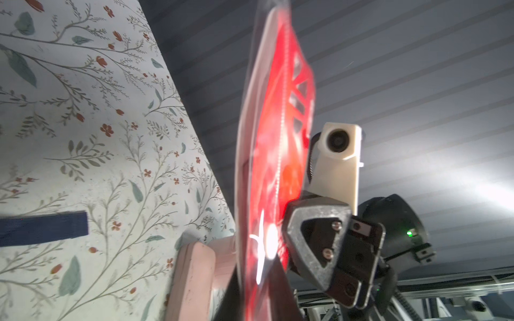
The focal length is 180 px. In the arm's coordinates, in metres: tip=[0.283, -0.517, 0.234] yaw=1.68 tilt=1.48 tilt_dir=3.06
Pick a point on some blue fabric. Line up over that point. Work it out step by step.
Blue fabric: at (70, 229)
Where the gripper would land: (17, 317)
Offset right in the image ≈ -0.014 m, ignoring height (the point only appears right of the landing spot because of the viewpoint)
Offset up in the image ≈ 0.066 m
Image right, in the arm's axes = (cos(yaw), sin(yaw)) = (cos(1.68), sin(1.68)) = (-0.109, 0.994)
Image up, in the arm's axes = (-sin(yaw), cos(yaw)) = (-0.994, -0.109)
Move = offset right × image right + offset up × image up = -0.014 × (-0.109, 0.994) + 0.066 × (-0.994, -0.109) = (-0.064, -0.021) m
Goal = tip + move = (0.283, -0.517) + (-0.064, -0.021) = (0.219, -0.538) m
Length of the move = √((-0.064)² + (-0.021)²) = 0.067 m
Already lined up (within 0.02 m)? 0.067 ≥ 0.02, so no
